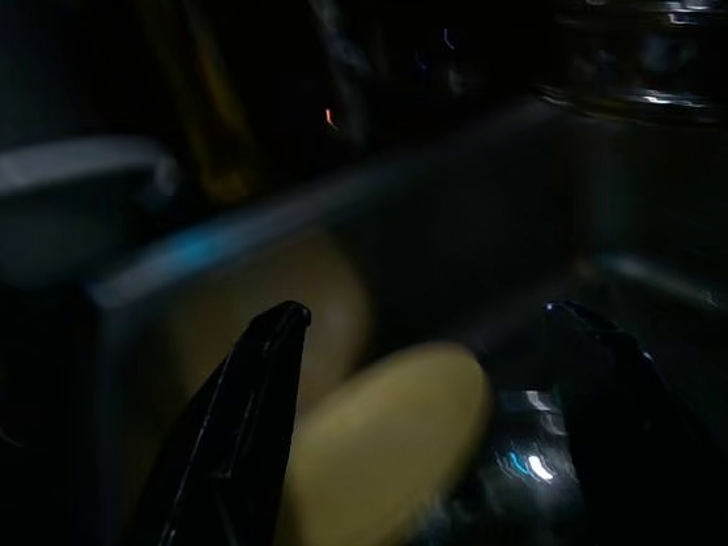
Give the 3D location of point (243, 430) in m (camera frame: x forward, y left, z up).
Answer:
(0.076, 0.017, -0.022)

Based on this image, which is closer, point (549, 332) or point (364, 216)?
point (549, 332)

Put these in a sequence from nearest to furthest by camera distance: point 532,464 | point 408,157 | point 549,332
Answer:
point 549,332 < point 532,464 < point 408,157

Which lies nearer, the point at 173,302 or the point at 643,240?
the point at 173,302

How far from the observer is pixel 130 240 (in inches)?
15.84

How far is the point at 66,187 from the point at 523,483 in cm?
35.8

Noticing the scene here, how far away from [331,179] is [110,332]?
0.20m

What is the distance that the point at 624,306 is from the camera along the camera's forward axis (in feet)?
1.66

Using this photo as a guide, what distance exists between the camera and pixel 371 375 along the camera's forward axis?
1.576 ft

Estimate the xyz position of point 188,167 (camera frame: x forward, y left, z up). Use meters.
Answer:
(0.424, 0.138, 0.084)

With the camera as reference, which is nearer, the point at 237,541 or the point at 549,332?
the point at 237,541

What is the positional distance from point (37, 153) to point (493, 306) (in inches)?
15.63

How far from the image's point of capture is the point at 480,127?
474 millimetres

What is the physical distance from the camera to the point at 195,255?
16.12 inches

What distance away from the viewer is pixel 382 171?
44.9cm

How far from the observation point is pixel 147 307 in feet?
1.25

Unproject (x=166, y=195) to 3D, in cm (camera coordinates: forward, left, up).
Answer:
(42.3, 15.4, 6.2)

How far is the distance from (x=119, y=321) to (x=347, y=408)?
0.20 meters

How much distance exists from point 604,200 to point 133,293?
42.1 cm

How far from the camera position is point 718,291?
1.482 ft

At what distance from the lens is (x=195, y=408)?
0.08m

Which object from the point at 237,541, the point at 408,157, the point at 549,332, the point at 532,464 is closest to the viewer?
the point at 237,541

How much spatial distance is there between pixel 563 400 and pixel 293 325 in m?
0.06
